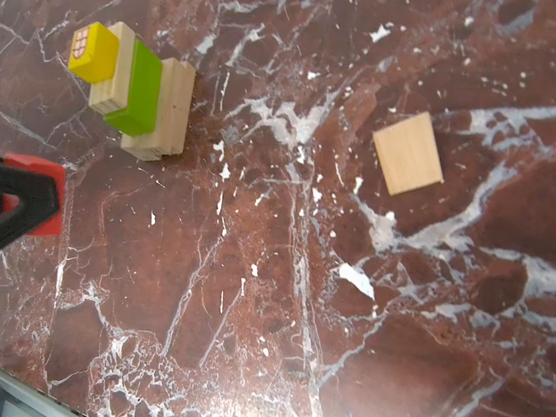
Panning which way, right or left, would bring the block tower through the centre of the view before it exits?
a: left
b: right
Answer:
a
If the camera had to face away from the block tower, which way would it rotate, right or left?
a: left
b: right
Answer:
b
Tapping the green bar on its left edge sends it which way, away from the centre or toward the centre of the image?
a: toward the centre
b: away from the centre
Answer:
a
